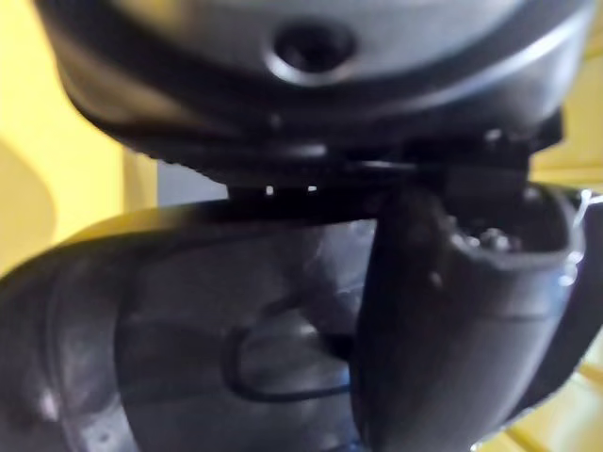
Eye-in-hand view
How far apart are the spot at pixel x=481, y=187 and the spot at pixel x=244, y=353 in real space, point to point, in cm? Roughly is fine. Estimated: 7 cm.
How far apart are the spot at pixel x=372, y=435 and the spot at pixel x=478, y=433 in real space, point to point, in cm? Roughly is fine. Estimated: 3 cm.
How far apart are the spot at pixel x=204, y=224 and the spot at pixel x=389, y=157 in real space, point to point, in cm? Roughly is fine. Estimated: 5 cm.
